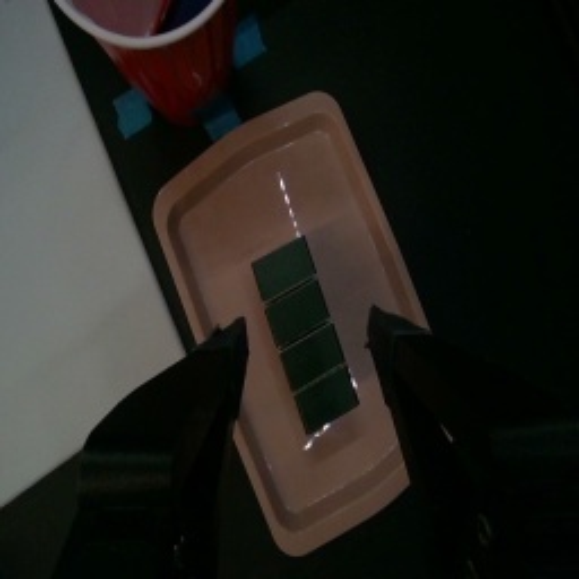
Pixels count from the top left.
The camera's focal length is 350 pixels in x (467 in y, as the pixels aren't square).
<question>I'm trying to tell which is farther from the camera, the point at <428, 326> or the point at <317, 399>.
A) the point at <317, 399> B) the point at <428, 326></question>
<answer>B</answer>
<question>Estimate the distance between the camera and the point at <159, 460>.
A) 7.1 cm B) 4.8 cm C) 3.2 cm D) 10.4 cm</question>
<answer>A</answer>
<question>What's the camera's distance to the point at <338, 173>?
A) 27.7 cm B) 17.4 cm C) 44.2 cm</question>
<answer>A</answer>
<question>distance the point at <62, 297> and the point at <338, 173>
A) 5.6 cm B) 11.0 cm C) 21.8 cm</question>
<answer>C</answer>
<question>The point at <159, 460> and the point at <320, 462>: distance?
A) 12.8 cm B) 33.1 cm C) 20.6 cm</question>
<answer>C</answer>
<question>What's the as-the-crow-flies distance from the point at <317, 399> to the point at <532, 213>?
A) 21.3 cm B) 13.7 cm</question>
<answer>A</answer>
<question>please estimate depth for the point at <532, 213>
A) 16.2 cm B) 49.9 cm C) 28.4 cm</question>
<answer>C</answer>
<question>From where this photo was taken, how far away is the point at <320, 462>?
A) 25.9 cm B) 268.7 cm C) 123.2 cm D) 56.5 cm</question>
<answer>A</answer>
